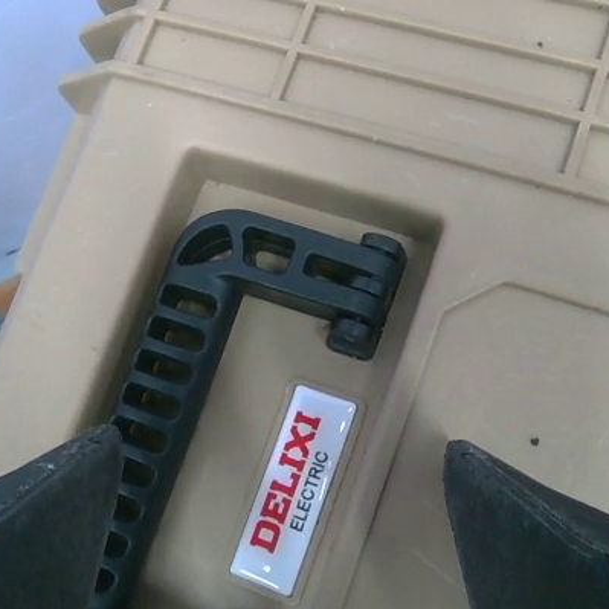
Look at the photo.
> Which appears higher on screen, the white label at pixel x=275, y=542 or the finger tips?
the finger tips
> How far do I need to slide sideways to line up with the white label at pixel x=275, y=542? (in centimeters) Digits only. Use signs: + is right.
-0.1
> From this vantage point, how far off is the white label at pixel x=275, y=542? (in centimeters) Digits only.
17.2
